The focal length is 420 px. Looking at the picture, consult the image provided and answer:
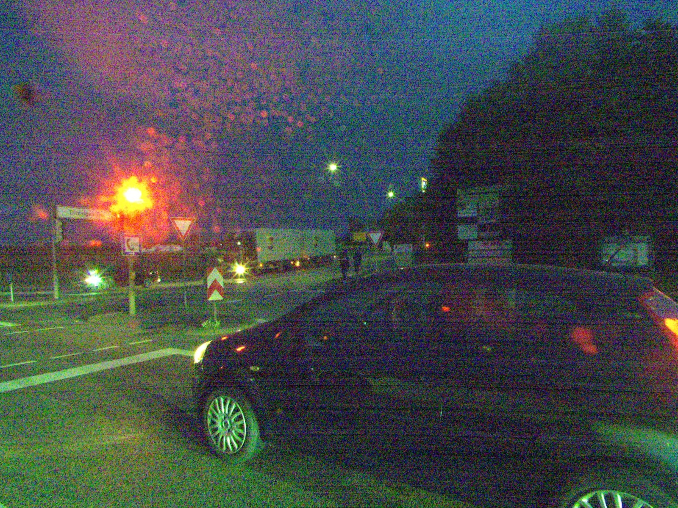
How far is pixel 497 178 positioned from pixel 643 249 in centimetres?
884

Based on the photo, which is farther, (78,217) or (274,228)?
(274,228)

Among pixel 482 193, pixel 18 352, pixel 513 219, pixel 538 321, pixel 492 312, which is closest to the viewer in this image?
pixel 492 312

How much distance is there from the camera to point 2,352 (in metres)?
7.14

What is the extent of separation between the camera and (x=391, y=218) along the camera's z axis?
182 ft

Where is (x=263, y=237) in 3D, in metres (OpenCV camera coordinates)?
(-6.52, -1.38, 36.10)

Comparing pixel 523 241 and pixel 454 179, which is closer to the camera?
pixel 523 241

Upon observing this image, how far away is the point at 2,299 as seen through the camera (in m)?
18.0

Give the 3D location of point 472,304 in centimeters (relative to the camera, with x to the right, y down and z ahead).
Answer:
(74, 27, 229)

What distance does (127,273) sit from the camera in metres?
24.7

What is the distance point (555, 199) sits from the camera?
21701mm

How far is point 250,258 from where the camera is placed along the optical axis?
3424cm

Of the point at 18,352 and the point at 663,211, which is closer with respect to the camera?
the point at 18,352

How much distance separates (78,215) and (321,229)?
31149 mm

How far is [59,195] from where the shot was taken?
17.2 meters

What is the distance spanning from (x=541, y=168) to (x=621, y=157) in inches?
146

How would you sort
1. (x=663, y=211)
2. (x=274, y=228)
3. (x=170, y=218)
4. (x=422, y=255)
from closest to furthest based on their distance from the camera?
(x=170, y=218)
(x=663, y=211)
(x=274, y=228)
(x=422, y=255)

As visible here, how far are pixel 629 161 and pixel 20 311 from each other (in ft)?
87.4

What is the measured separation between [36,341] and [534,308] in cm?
936

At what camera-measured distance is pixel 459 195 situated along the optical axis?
85.0ft

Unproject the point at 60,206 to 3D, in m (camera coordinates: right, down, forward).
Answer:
(-11.49, -1.87, 17.27)

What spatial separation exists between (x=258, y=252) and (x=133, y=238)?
23515 millimetres

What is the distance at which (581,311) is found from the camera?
2191 millimetres
